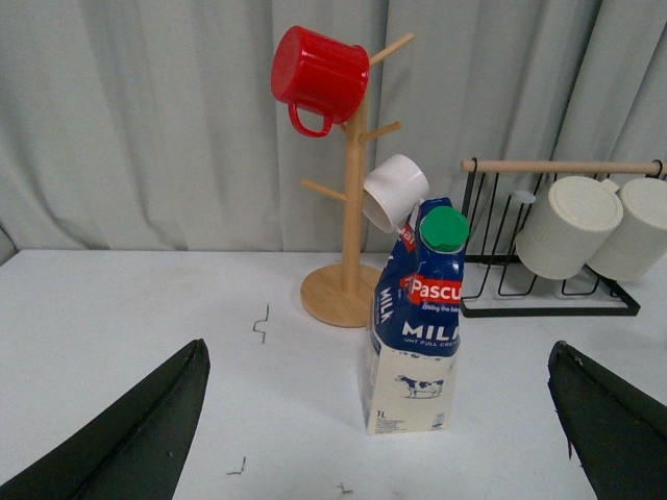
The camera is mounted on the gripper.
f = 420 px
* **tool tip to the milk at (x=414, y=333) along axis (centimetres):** 15
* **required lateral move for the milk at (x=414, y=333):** right
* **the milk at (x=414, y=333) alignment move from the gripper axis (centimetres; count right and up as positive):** [5, -12]
